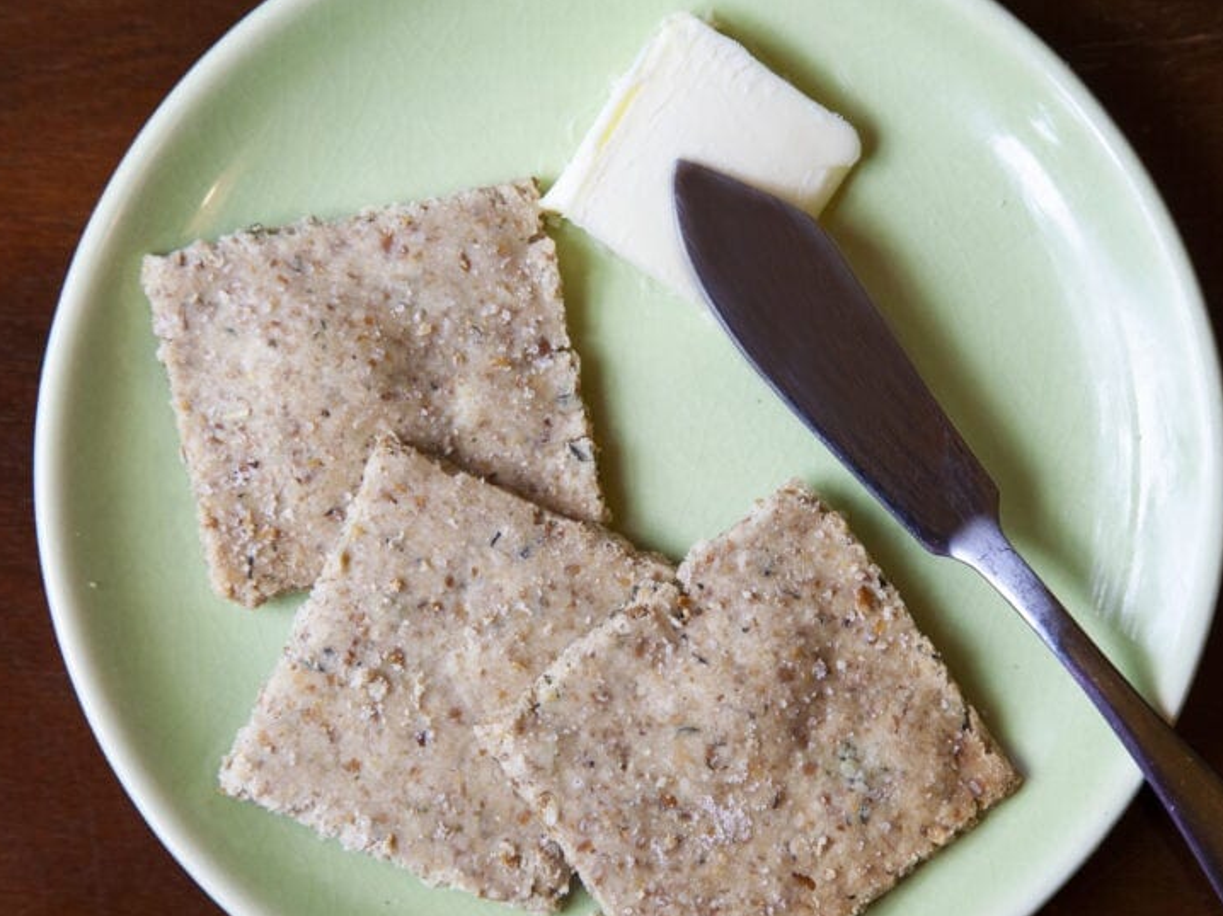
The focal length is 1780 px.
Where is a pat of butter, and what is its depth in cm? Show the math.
Pixel: (700, 130)
Opposite edges: (540, 203), (813, 101)
Apparent size = √((813 − 540)² + (203 − 101)²) = 291 px
Actual size ≈ 4.1 cm
Depth = focal length × actual size ÷ apparent size = 1780 × 4.1 ÷ 291 = 25.1 cm
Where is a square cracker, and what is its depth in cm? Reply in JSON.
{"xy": [752, 756], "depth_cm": 24.8}
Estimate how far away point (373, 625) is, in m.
0.250
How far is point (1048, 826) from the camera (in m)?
0.254
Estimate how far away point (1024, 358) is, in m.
0.260
